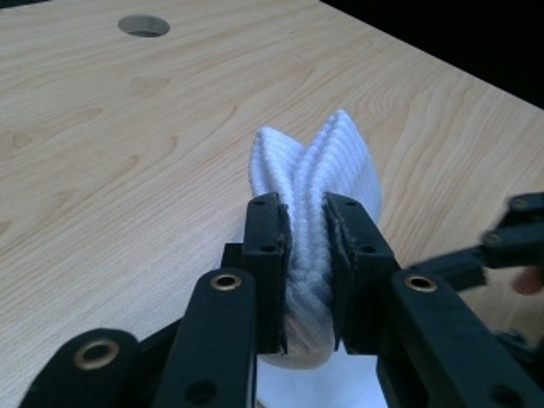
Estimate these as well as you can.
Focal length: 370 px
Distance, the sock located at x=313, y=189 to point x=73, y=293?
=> 14.4 cm
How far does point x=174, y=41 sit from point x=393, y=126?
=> 22.4 cm
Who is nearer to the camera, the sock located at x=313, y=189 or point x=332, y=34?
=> The sock located at x=313, y=189
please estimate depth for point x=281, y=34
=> 41.1 cm
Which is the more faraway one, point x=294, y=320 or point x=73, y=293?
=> Point x=73, y=293
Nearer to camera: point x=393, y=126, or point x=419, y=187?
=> Point x=419, y=187
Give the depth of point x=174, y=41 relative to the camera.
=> 35.8 cm
